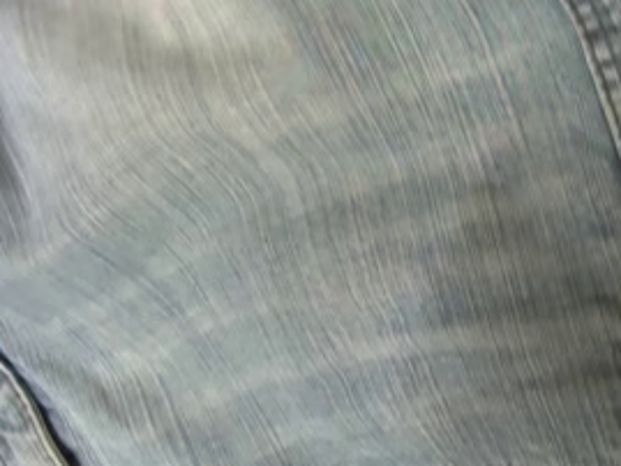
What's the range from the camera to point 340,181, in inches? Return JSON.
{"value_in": 8.3}
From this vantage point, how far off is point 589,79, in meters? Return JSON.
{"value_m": 0.173}
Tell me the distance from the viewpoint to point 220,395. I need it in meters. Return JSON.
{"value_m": 0.251}
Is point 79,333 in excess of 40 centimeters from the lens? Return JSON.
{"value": false}
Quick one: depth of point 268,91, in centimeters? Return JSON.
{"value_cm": 21.2}
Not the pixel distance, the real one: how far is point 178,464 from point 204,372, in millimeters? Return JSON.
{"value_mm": 41}
